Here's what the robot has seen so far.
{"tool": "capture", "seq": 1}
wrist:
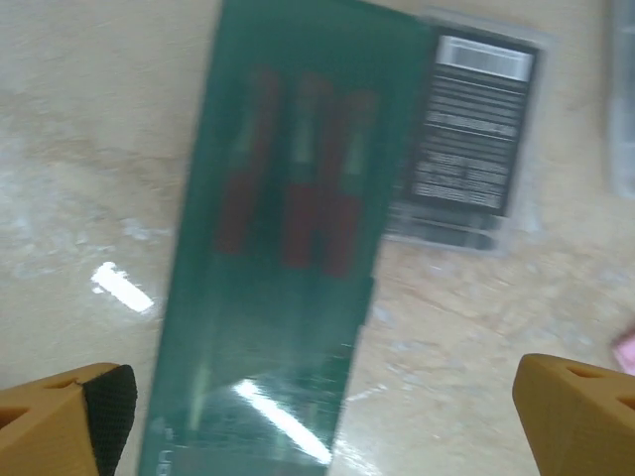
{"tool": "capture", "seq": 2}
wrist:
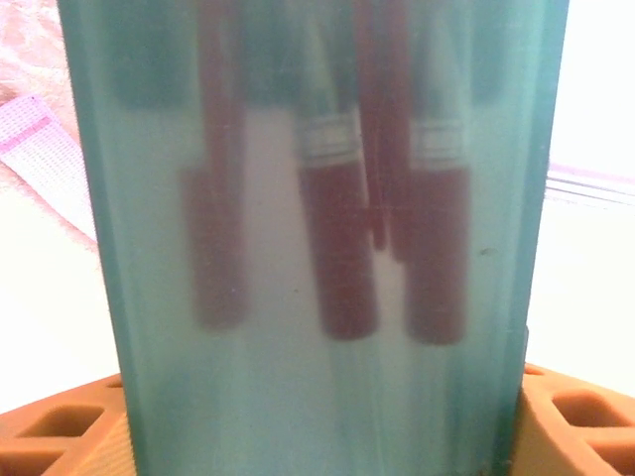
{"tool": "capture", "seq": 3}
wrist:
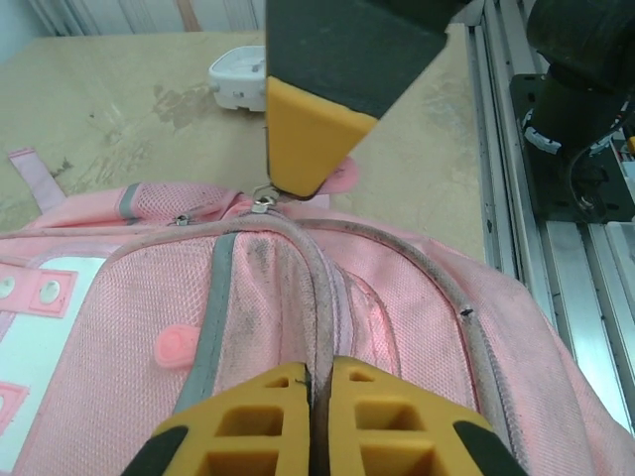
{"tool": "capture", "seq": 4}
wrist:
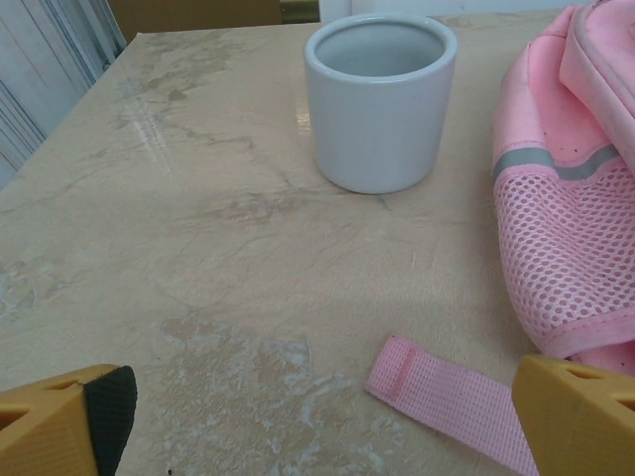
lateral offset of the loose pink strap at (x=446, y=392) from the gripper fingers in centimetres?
5.0 right
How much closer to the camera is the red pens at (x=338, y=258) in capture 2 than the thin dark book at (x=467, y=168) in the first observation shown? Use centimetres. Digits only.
10.1
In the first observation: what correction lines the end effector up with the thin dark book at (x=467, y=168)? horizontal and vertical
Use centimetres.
6.0 right / 2.7 up
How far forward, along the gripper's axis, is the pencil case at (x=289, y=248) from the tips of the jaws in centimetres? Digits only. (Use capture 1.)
4.9
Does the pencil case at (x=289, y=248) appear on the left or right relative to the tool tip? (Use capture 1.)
left
